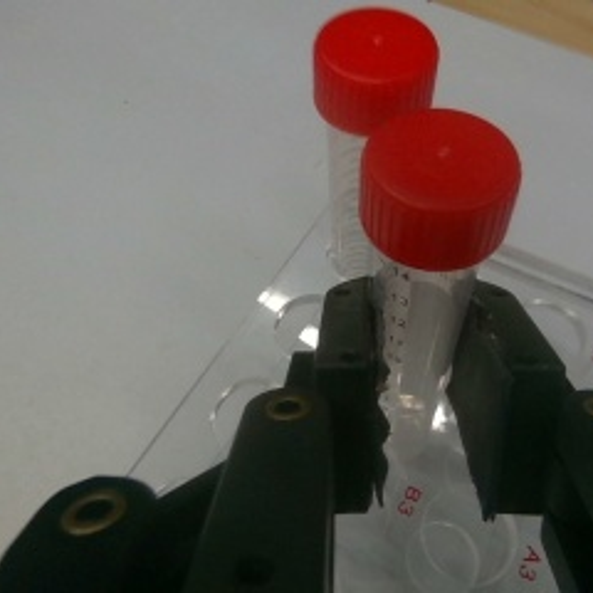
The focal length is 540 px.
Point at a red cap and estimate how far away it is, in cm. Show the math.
Location: (376, 53)
Opposite edges: (315, 71), (436, 71)
Apparent span = 436 − 315 = 121 px
Real span ≈ 1.9 cm
Depth = focal length × real span ÷ apparent span = 540 × 1.9 ÷ 121 = 8.5 cm
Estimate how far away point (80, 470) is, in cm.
17.5
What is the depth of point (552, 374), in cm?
7.2
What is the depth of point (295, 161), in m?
0.252
